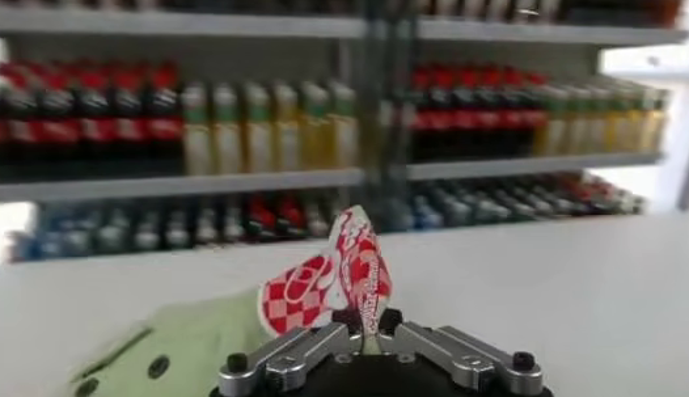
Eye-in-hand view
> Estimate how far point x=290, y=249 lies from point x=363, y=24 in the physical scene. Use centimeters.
roughly 67 cm
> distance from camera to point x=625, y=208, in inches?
I'd estimate 54 in.
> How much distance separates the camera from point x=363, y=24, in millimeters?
Depth: 1021 mm.
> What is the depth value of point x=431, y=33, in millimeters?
Its depth is about 1064 mm.
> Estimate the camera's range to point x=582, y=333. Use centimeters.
Approximately 42 cm.
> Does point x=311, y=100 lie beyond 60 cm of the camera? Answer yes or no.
yes
